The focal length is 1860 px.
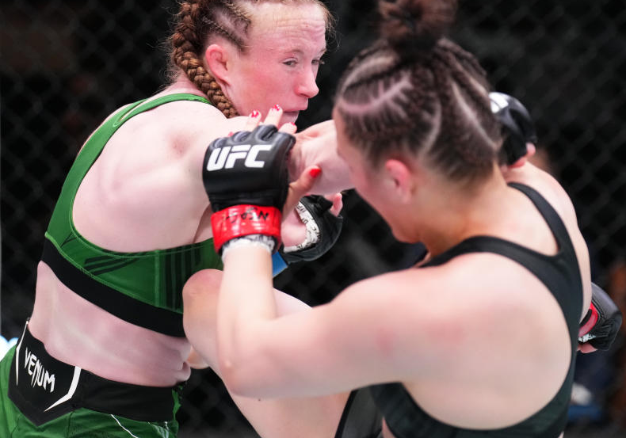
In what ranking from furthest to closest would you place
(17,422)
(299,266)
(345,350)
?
1. (299,266)
2. (17,422)
3. (345,350)

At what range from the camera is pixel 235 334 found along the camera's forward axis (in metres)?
2.22

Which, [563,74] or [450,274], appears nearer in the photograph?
[450,274]

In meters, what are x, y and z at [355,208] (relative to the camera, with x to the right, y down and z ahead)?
(0.14, -0.03, 6.03)

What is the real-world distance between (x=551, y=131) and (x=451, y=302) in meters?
4.20

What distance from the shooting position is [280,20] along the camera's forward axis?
3.10 meters

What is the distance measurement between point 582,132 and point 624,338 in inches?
28.2

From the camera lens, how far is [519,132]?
2436 millimetres

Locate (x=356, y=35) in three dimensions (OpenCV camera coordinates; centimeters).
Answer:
(14, -58, 587)

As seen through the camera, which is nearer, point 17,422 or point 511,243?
point 511,243

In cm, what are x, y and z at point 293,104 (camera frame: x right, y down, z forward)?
(-3, -20, 322)

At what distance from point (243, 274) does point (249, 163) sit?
0.17 m

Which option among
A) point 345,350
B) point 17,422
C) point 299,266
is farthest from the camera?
point 299,266

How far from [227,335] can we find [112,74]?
3690 millimetres

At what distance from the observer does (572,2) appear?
619 centimetres

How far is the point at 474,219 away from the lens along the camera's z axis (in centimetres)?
225

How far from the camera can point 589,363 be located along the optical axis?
6.12 metres

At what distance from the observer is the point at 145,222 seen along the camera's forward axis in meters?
2.79

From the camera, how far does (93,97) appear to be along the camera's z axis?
19.0 ft

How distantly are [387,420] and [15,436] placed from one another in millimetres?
869

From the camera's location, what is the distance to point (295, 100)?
10.5 ft

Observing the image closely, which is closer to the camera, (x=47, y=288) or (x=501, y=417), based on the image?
(x=501, y=417)

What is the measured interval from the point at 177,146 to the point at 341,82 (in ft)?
1.52
